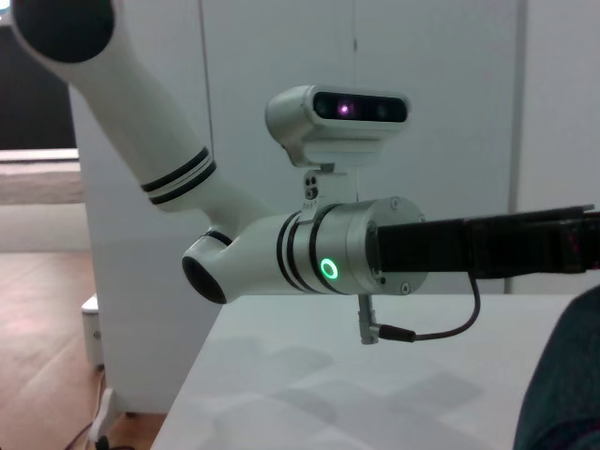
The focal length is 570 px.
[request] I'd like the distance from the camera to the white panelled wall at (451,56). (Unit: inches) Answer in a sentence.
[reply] The white panelled wall at (451,56) sits 47.9 in from the camera.
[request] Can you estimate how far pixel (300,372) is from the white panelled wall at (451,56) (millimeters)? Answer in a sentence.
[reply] As the crow flies, the white panelled wall at (451,56) to pixel (300,372) is 904 mm.
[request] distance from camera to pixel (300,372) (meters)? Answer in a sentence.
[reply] The depth of pixel (300,372) is 0.534 m.
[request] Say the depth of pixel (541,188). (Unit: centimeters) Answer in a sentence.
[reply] From the viewpoint of this photo, pixel (541,188) is 112.5 cm away.
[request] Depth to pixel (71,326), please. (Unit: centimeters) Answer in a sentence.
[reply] From the lens, pixel (71,326) is about 217.8 cm away.
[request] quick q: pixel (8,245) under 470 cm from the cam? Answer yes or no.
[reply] yes
